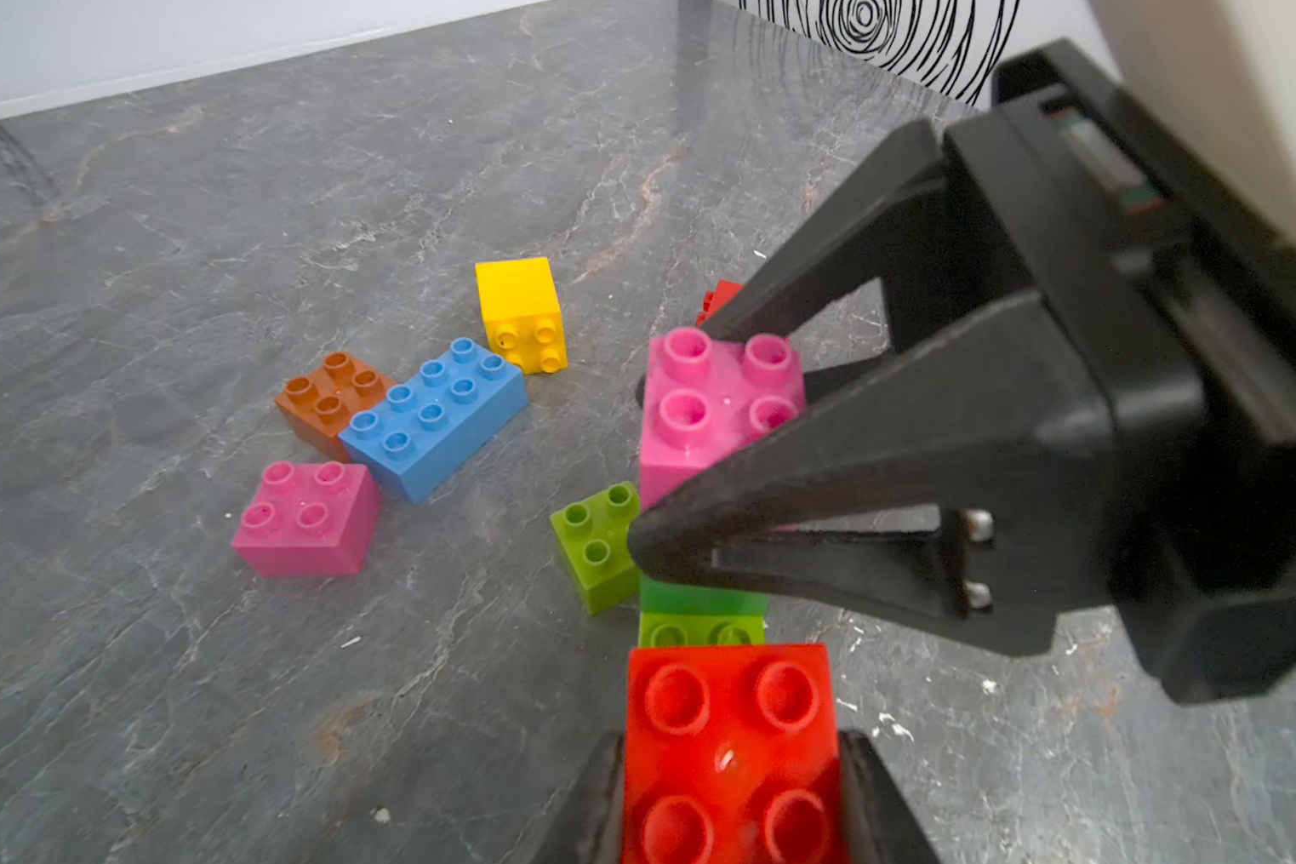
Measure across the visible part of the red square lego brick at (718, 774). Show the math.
True size ≈ 3.1 cm
Edges: (625, 780), (839, 767)
Apparent size = √((839 − 625)² + (780 − 767)²) = 214 px
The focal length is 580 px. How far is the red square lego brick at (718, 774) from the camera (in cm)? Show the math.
Depth = focal length × true size / apparent size = 580 × 3.1 / 214 = 8.4 cm
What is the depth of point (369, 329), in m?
0.272
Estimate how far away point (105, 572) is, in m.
0.191
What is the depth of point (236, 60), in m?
0.404
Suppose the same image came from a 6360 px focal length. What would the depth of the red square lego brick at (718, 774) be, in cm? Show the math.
Depth = focal length × true size / apparent size = 6360 × 3.1 / 214 = 92.1 cm
